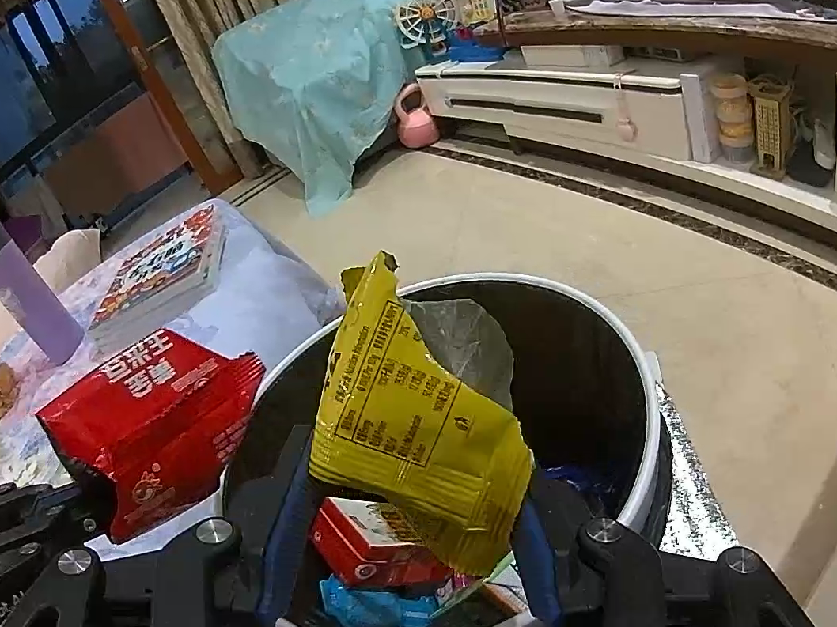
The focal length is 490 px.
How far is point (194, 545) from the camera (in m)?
0.071
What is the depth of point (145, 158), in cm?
338.9
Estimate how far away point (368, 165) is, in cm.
200.7
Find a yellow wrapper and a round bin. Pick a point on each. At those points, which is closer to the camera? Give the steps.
Yellow wrapper: at (399, 428), depth ≈ 9.4 cm
Round bin: at (584, 389), depth ≈ 24.0 cm
Depths: 9.4 < 24.0
Closer to the camera: yellow wrapper
